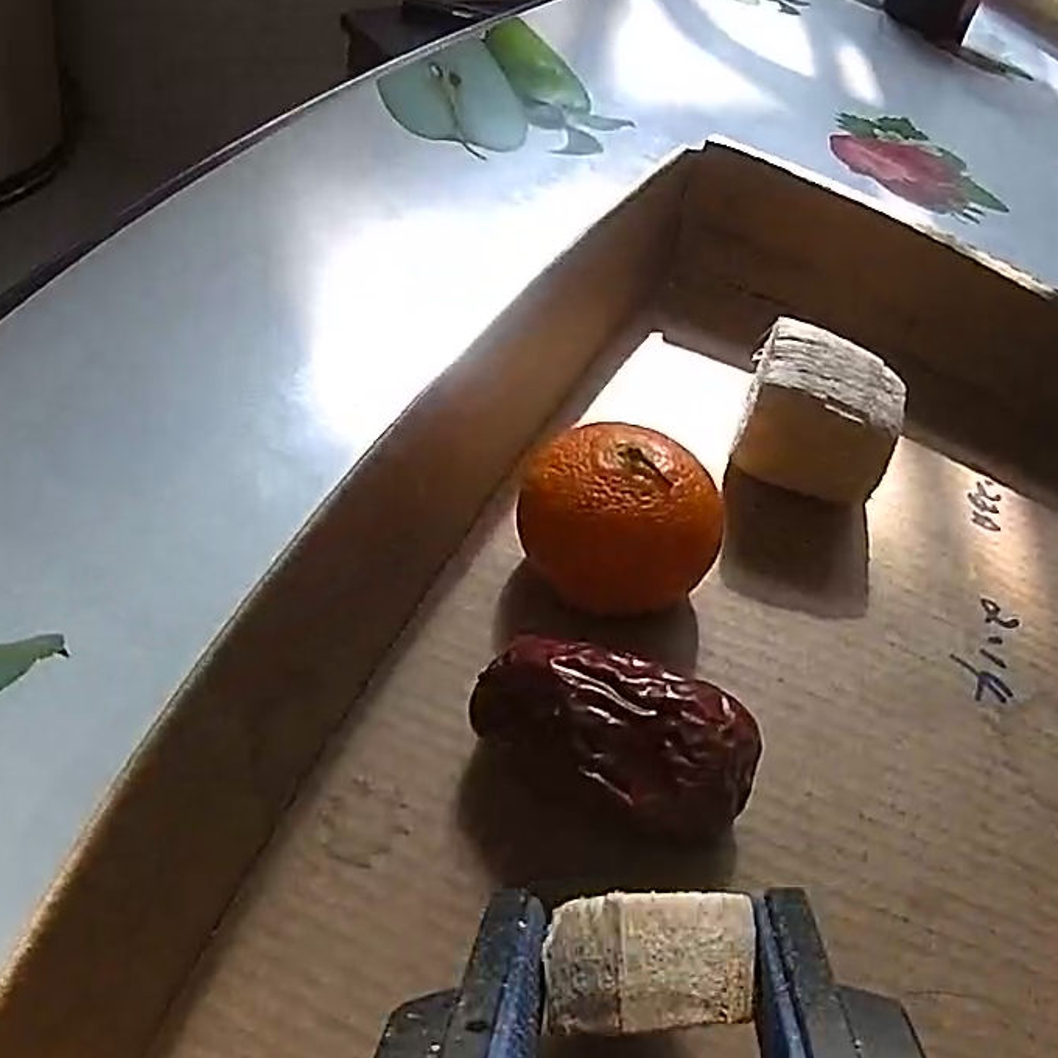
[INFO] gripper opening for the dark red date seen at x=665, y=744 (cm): 2
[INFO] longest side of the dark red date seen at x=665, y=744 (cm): 4
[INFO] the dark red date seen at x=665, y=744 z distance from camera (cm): 13
